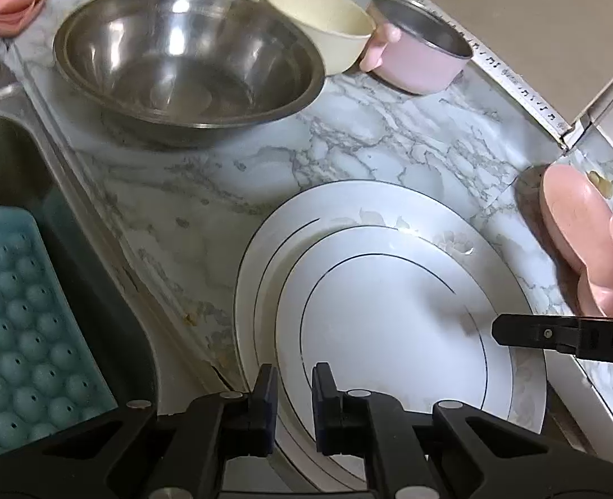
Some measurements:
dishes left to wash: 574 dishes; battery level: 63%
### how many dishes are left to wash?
there are 574 dishes left to wash.

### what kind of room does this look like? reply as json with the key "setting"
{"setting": "kitchen"}

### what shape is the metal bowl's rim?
round

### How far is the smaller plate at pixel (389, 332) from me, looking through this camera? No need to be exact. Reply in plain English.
It's about 23 cm away.

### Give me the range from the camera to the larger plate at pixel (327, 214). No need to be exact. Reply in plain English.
About 25 cm.

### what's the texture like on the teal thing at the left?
it's covered in rows of rounded bumps.

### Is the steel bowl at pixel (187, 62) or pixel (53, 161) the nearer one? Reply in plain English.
Pixel (53, 161) is in front.

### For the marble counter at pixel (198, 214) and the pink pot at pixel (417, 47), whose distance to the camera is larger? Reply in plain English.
My answer is the pink pot.

